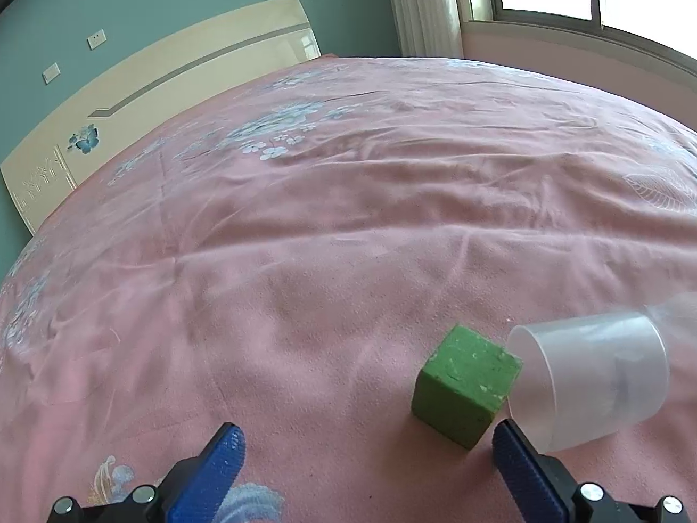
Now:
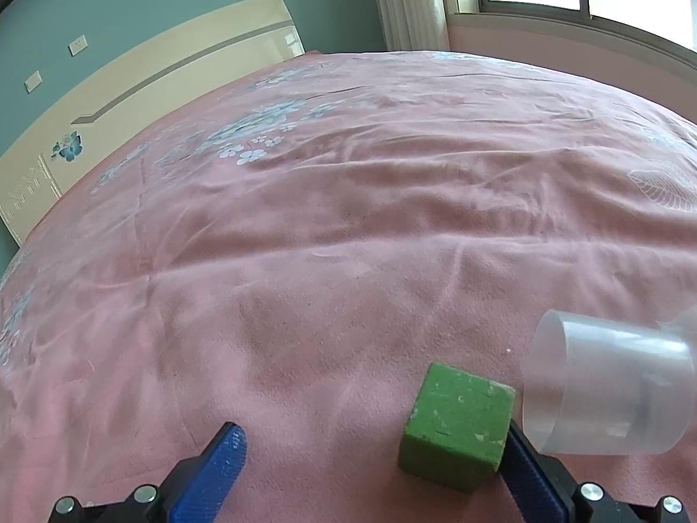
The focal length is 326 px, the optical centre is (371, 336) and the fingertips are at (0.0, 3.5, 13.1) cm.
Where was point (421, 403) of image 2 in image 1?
[439, 352]
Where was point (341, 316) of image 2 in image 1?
[361, 288]
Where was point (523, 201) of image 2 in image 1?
[525, 198]
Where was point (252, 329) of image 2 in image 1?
[280, 299]
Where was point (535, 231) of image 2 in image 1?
[536, 225]
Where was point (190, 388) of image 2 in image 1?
[221, 349]
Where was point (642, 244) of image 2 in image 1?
[635, 239]
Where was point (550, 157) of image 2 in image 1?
[552, 161]
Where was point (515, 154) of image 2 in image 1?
[520, 157]
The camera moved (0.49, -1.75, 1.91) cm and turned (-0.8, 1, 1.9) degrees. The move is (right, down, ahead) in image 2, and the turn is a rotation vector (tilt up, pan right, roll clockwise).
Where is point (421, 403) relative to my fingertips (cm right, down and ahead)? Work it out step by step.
Same point in image 1: (439, 352)
Lens distortion: small
With the camera's turn undone = (439, 352) rotated by (0.8, -1, -1.9) degrees = (433, 345)
Shift in y = 345 − 403 = -58 px
Pixels from centre = 345 − 336 = 9 px
Depth = (focal length × move down − pixels from centre × move ahead) ÷ shift = (326 × (-1.75) − 9 × 1.91) ÷ (-58) = (-570.5 − 17.19) ÷ (-58) = -587.69 ÷ (-58) = 10.1 cm
Right of the camera = (x − centre x) × depth ÷ focal length = (421 − 371) × 10.1 ÷ 326 = 1.5 cm
Down from the camera = (y − centre y) × depth ÷ focal length = (403 − 336) × 10.1 ÷ 326 = 2.1 cm
Offset = (right, down, depth) − fingertips = (1.5, 2.1, 10.1) − (0.0, 3.5, 13.1) = (1.5, -1.4, -3.0) cm
Would closing now pinch that exact spot? no
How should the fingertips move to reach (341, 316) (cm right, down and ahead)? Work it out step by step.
Same point in image 1: (361, 288)
Lens distortion: small
With the camera's turn undone = (361, 288) rotated by (0.8, -1, -1.9) degrees = (354, 284)
Shift in y = 284 − 316 = -32 px
Pixels from centre = 284 − 336 = -52 px
Depth = (focal length × move down − pixels from centre × move ahead) ÷ shift = (326 × (-1.75) − (-52) × 1.91) ÷ (-32) = (-570.5 − (-99.32)) ÷ (-32) = -471.18 ÷ (-32) = 14.7 cm
Right of the camera = (x − centre x) × depth ÷ focal length = (341 − 371) × 14.7 ÷ 326 = -1.4 cm
Down from the camera = (y − centre y) × depth ÷ focal length = (316 − 336) × 14.7 ÷ 326 = -0.9 cm
Offset = (right, down, depth) − fingertips = (-1.4, -0.9, 14.7) − (0.0, 3.5, 13.1) = (-1.4, -4.4, 1.6) cm
Would closing now pinch that exact spot? no
